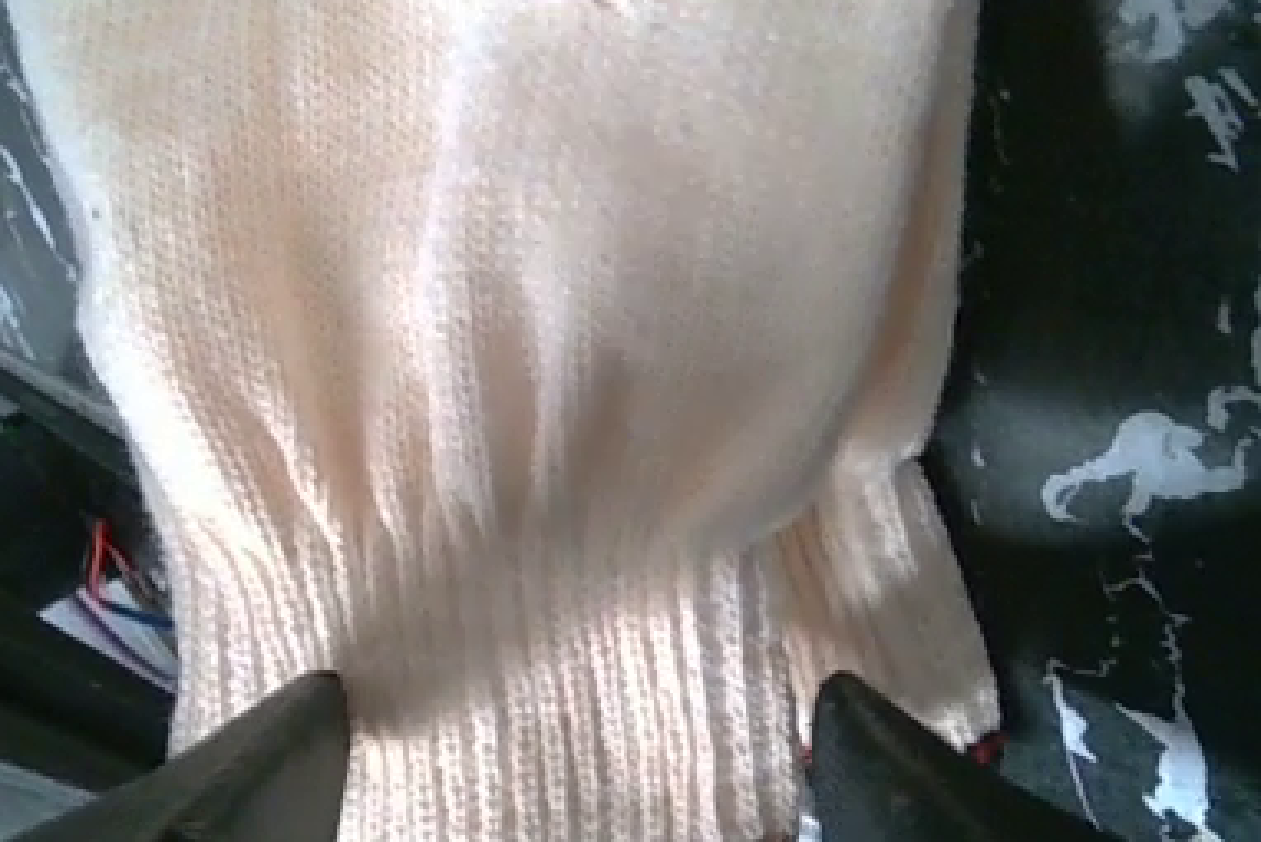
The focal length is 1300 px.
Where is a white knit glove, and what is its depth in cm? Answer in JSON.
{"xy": [503, 74], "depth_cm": 12.1}
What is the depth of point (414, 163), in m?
0.133
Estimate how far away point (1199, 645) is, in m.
0.128
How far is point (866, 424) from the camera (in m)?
0.131
